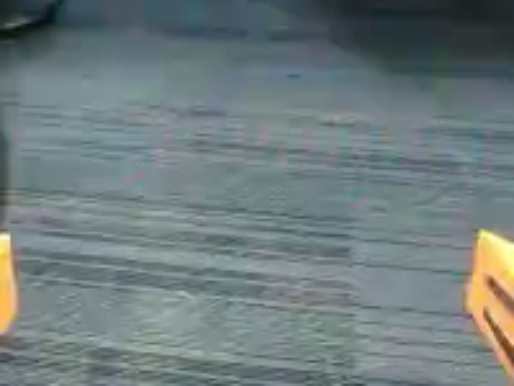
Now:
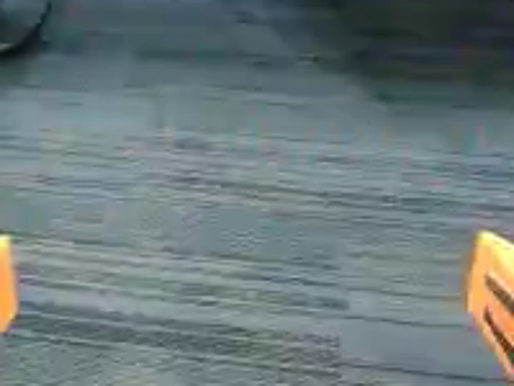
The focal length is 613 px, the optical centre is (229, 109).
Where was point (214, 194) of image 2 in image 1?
[228, 155]
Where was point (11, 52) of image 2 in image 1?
[32, 27]
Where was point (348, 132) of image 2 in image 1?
[353, 99]
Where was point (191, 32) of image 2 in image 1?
[202, 9]
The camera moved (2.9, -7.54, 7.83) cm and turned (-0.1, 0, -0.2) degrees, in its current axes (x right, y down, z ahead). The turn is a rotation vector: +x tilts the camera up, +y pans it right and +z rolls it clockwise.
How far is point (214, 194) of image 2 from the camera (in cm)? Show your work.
Same point in image 1: (228, 155)
Lens distortion: small
Corrected for the turn = (228, 155) rotated by (0.1, 0, 0.2) degrees = (228, 154)
Shift in y = 154 − 194 = -40 px
Pixels from centre = 154 − 109 = 45 px
Depth = (focal length × move down − pixels from centre × move ahead) ÷ shift = (613 × (-7.54) − 45 × 7.83) ÷ (-40) = (-4622.02 − 352.35) ÷ (-40) = -4974.37 ÷ (-40) = 124.4 cm
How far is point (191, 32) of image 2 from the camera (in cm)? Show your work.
Same point in image 1: (202, 9)
Lens distortion: small
Corrected for the turn = (202, 9) rotated by (0.1, 0, 0.2) degrees = (202, 8)
Shift in y = 8 − 32 = -24 px
Pixels from centre = 8 − 109 = -101 px
Depth = (focal length × move down − pixels from centre × move ahead) ÷ shift = (613 × (-7.54) − (-101) × 7.83) ÷ (-24) = (-4622.02 − (-790.83)) ÷ (-24) = -3831.19 ÷ (-24) = 159.6 cm
